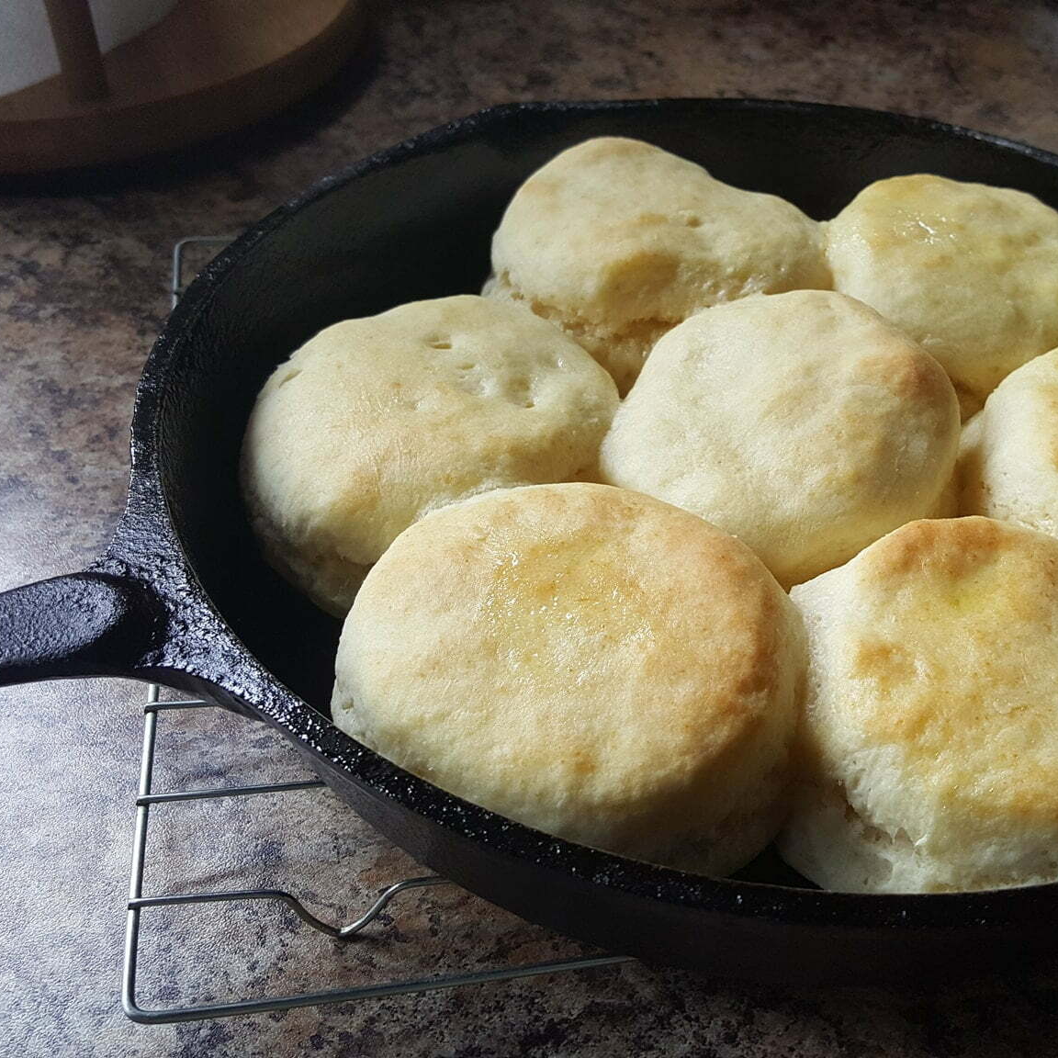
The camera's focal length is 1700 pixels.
[request] how far away is the skillet rim at (759, 898) from the camera in this shot
(Unit: cm)
[reply] 28.1 cm.
[request] depth from camera for the spot at pixel (56, 902)
(Unit: cm)
[reply] 35.8 cm.
[request] Find the distance between the pale biscuit at (583, 672) and the camera. (Unit: cm)
[reply] 31.7 cm.
[request] So how far away from us is the spot at pixel (580, 716) in this picture? (Unit: cm)
[reply] 31.1 cm.
[request] Checking: how far is the spot at pixel (917, 563) from the skillet rim at (759, 898)? (Unit: cm)
[reply] 8.7 cm.
[request] Camera-to-spot at pixel (1052, 779) range? (Unit: cm)
[reply] 31.0 cm.
[request] please estimate depth for the spot at pixel (917, 563)
(Unit: cm)
[reply] 34.0 cm.
